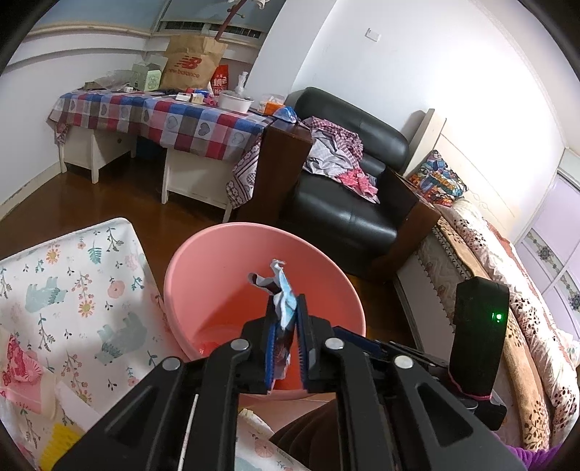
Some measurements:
Prompt: which is deeper the point at <274, 111> or the crumpled red-and-blue printed paper wrapper at <281, 308>
Response: The point at <274, 111>

Prompt: Need depth of the tilted round pink plastic bucket at <232, 261> from the camera.
Response: 31.1 cm

Prompt: The point at <247, 345> and the point at <229, 98>: which is further from the camera?
Response: The point at <229, 98>

Prompt: Depth reading at the point at <331, 338>?
Response: 8.0 cm

